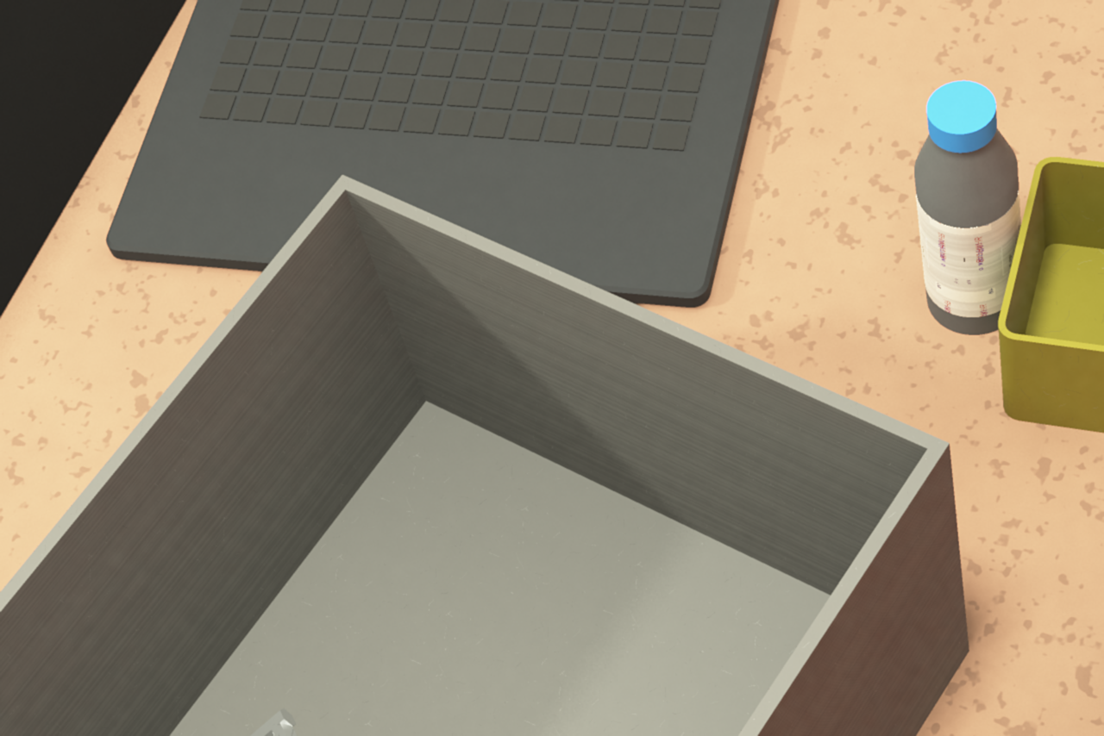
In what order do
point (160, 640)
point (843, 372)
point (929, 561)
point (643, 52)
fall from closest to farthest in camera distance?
1. point (929, 561)
2. point (160, 640)
3. point (843, 372)
4. point (643, 52)

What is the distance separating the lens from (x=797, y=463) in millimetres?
1107

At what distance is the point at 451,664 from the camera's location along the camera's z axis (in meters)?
1.206

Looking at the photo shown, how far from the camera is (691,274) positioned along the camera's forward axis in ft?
4.249

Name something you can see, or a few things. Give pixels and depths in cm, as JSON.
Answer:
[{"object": "laptop", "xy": [459, 130], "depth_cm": 137.2}]

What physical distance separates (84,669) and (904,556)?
1.156ft

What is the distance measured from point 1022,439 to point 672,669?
19.5 centimetres

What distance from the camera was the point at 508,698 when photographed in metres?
1.191

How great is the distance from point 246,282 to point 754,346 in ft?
0.874

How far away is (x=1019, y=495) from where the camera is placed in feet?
3.964

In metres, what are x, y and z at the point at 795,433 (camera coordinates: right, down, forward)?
(0.099, 0.027, 1.087)

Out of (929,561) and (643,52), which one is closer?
(929,561)

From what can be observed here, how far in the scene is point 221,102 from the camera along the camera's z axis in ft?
4.630

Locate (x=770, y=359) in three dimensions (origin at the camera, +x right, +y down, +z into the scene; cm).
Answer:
(10.5, -0.4, 127.3)

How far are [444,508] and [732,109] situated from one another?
0.855 ft

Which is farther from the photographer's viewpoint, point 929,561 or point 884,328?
point 884,328

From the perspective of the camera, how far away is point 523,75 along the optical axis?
1386 mm

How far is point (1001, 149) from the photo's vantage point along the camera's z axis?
1.175 meters
